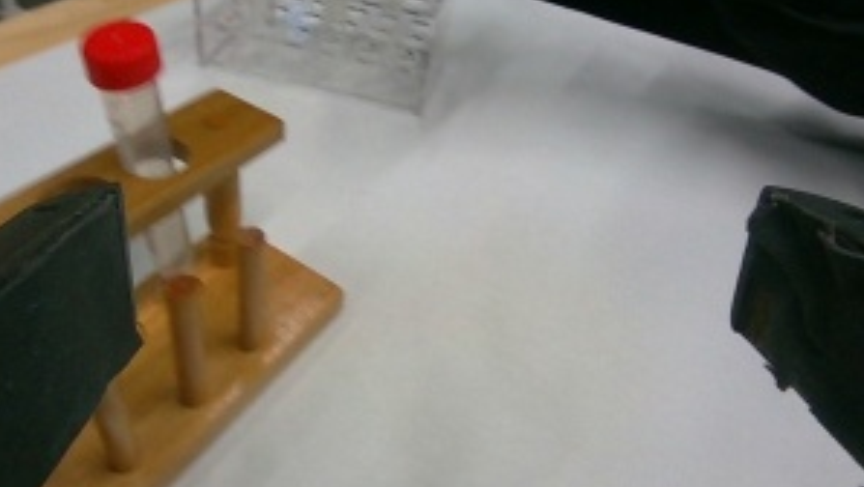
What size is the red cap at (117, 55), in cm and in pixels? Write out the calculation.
Real span: about 2.0 cm
Opposite edges: (85, 64), (158, 46)
Apparent span = sqrt((158 - 85)^2 + (64 - 46)^2) = 75 px
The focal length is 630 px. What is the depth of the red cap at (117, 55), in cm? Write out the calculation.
Distance from the camera = focal length * real span / apparent span = 630 * 2.0 / 75 = 16.8 cm
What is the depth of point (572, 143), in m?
0.40
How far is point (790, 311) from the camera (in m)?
0.08
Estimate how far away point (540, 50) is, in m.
0.49
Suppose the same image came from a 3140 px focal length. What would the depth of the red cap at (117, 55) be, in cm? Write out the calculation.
Distance from the camera = focal length * real span / apparent span = 3140 * 2.0 / 75 = 83.7 cm
